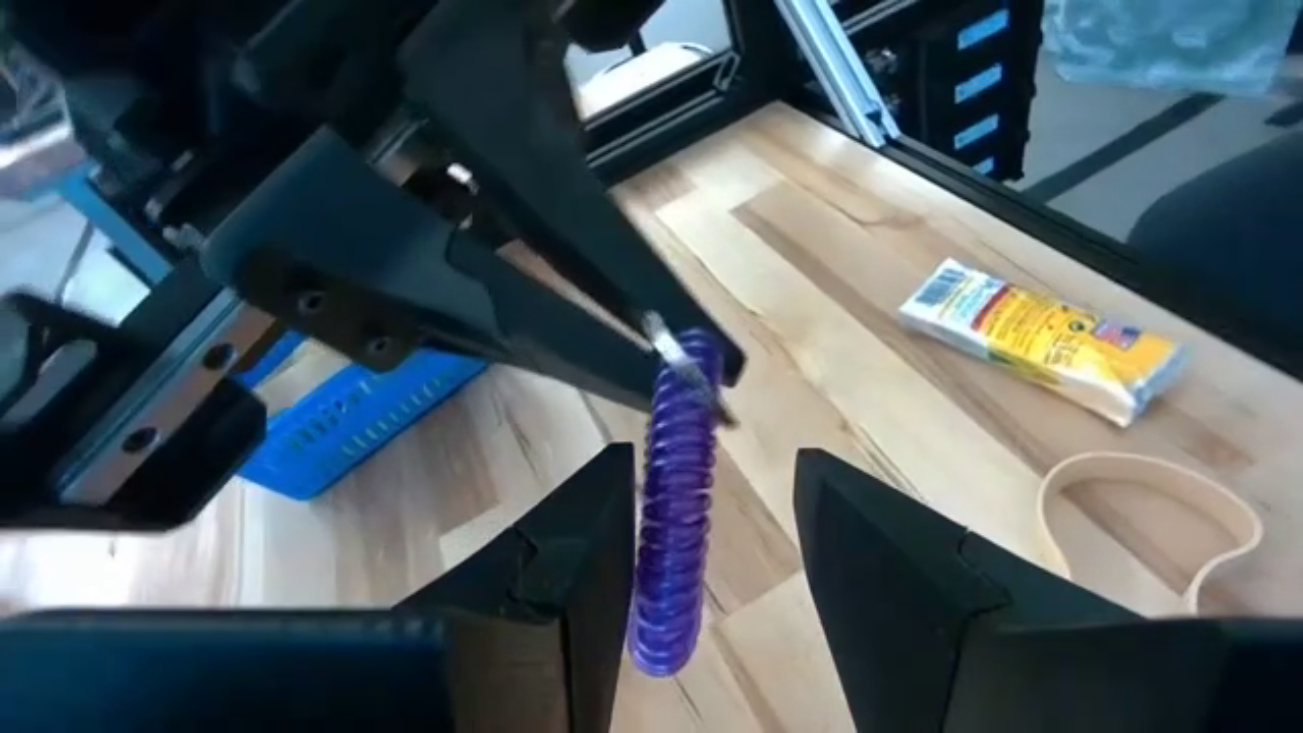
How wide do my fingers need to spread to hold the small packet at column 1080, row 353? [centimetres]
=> 3.2cm.
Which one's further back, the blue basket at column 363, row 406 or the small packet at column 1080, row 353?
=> The blue basket.
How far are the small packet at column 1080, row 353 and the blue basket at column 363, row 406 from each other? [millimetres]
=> 313mm.
